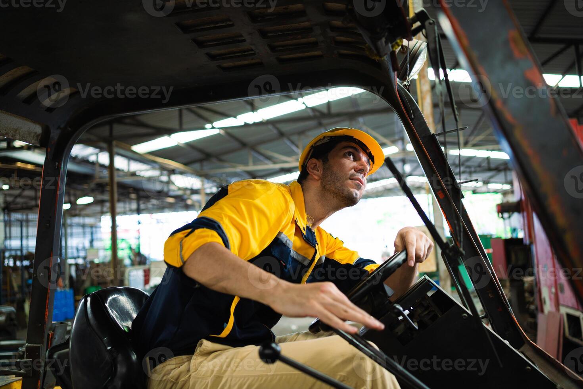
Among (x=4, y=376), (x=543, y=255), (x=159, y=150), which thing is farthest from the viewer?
(x=159, y=150)

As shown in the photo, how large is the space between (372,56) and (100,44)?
1101mm

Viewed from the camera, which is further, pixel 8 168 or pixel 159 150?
pixel 159 150

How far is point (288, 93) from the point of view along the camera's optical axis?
7.28 ft

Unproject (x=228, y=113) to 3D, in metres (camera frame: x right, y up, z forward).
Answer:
(-1.77, 2.26, 12.40)

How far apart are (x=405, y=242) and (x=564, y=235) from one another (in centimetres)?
117

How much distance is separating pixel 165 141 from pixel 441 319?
12.9 meters

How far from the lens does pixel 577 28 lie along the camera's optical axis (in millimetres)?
8508

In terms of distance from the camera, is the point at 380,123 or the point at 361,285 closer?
the point at 361,285

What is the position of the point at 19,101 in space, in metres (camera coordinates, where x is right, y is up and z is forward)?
(-1.27, 0.43, 2.06)

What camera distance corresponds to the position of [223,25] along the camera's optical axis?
5.63ft

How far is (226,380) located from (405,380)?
67 centimetres

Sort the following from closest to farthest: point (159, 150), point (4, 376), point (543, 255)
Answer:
1. point (4, 376)
2. point (543, 255)
3. point (159, 150)

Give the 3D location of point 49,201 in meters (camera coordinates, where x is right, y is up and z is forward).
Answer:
(-1.23, -0.04, 2.24)

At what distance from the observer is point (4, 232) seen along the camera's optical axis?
15234mm

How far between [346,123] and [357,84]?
14.2 m

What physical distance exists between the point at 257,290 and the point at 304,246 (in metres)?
0.95

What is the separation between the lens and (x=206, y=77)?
209 centimetres

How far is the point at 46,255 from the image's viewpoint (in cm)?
217

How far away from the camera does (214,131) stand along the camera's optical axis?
13.3m

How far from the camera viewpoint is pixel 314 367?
5.22ft

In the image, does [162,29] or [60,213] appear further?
[60,213]

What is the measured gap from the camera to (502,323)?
183cm
